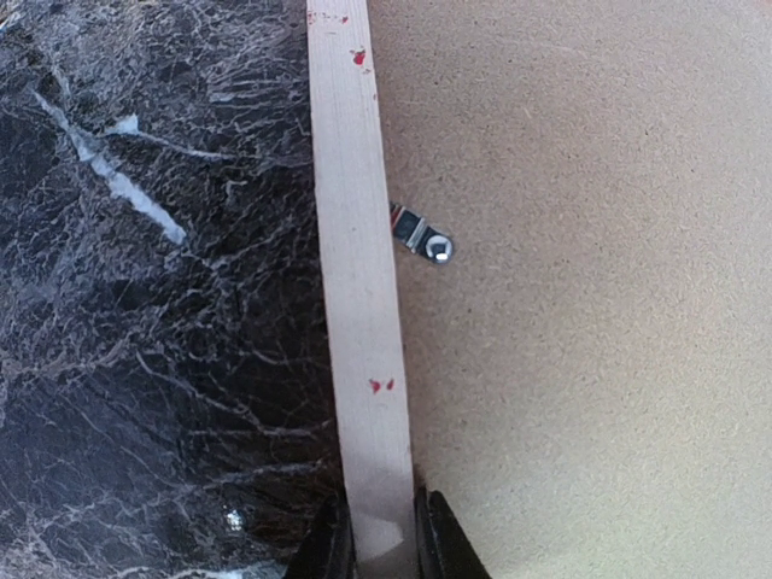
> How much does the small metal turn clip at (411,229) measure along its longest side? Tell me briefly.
I'd put the small metal turn clip at (411,229) at 18 millimeters.
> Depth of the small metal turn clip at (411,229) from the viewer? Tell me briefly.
Around 100 millimeters.
